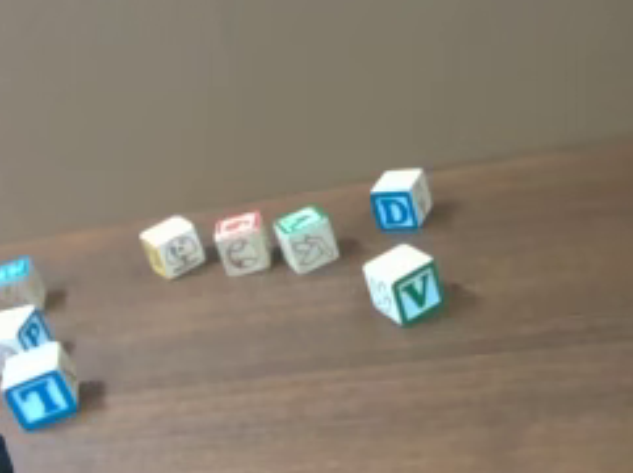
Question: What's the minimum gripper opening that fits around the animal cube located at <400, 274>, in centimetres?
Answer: Something like 3.6 centimetres.

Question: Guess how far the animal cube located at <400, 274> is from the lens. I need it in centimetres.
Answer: About 44.2 centimetres.

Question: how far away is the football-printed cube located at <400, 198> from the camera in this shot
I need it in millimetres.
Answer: Around 534 millimetres.

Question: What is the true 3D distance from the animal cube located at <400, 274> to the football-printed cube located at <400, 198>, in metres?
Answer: My estimate is 0.100 metres.

